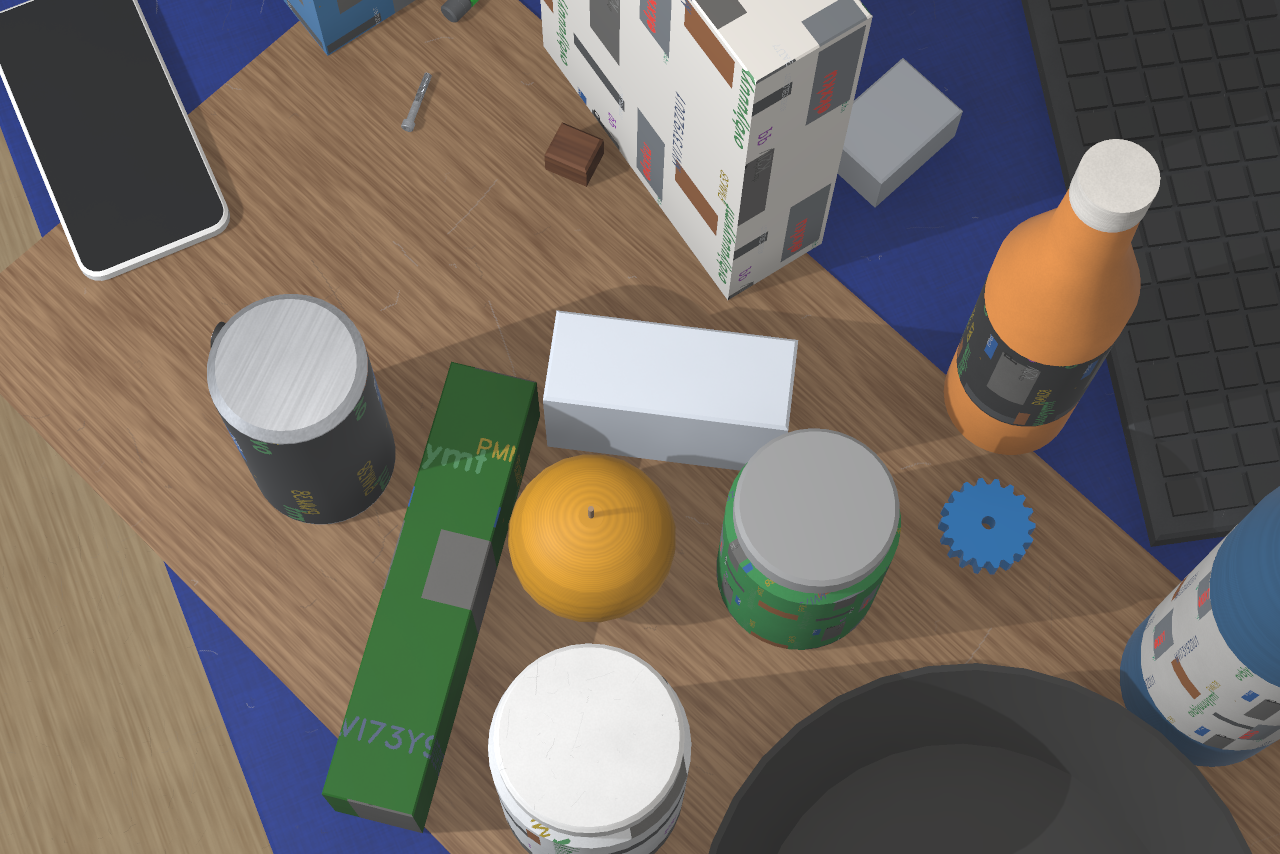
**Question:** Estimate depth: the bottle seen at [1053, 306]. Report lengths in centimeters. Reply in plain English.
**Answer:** About 82.1 cm from the camera.

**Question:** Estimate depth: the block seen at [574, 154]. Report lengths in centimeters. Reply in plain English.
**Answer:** About 99.6 cm from the camera.

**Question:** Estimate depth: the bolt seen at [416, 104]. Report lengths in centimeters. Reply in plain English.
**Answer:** About 101.8 cm from the camera.

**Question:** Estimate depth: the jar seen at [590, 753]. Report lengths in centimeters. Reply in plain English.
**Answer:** About 79.9 cm from the camera.

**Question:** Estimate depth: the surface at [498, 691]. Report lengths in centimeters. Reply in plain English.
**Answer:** About 92.6 cm from the camera.

